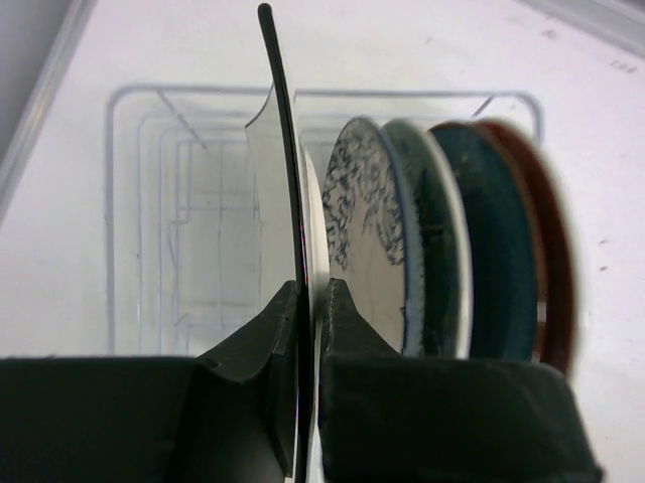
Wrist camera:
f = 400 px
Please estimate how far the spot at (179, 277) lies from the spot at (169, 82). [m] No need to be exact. The real-world distance between the spot at (179, 277) and the spot at (169, 82) is approximately 0.19 metres.
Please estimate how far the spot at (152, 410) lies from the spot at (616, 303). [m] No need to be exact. The real-world distance between the spot at (152, 410) and the spot at (616, 303) is approximately 0.47 metres.
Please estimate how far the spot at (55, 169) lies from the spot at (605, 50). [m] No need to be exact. The real-world distance between the spot at (55, 169) and the spot at (605, 50) is approximately 0.55 metres.
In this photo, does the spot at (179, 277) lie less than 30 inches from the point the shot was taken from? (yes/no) yes
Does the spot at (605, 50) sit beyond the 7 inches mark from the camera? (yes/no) yes
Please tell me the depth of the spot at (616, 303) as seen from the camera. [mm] The distance between the lens and the spot at (616, 303) is 390 millimetres.
